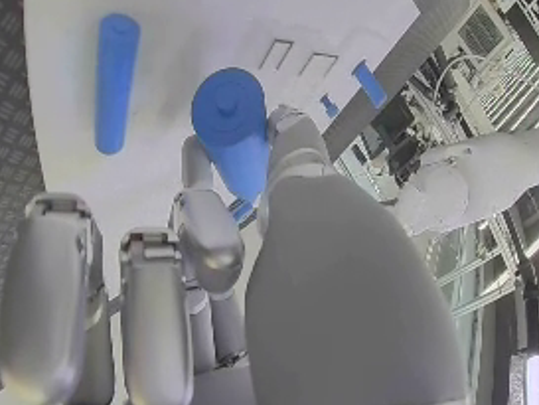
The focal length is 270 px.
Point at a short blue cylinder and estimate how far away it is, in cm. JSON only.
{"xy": [119, 38], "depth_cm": 7.3}
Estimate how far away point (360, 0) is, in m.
0.169
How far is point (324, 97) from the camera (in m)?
0.261
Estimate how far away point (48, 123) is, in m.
0.089
